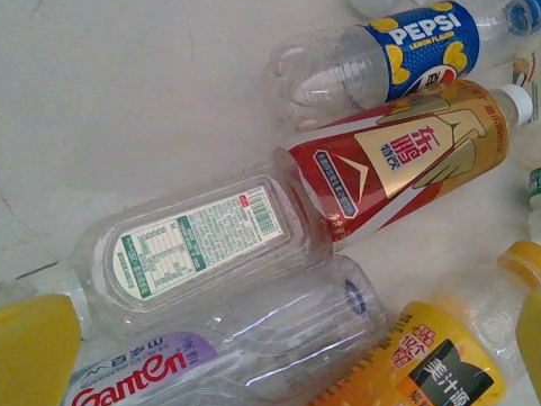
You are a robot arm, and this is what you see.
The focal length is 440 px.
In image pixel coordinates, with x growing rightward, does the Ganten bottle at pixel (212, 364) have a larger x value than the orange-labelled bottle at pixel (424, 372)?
No

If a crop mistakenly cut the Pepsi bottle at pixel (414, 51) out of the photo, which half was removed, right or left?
Right

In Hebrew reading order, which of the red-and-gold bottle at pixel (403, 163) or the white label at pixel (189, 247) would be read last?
The white label

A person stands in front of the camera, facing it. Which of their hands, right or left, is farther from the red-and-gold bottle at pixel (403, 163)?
Right

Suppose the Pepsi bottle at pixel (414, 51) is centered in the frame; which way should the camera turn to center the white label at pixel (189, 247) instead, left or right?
Left

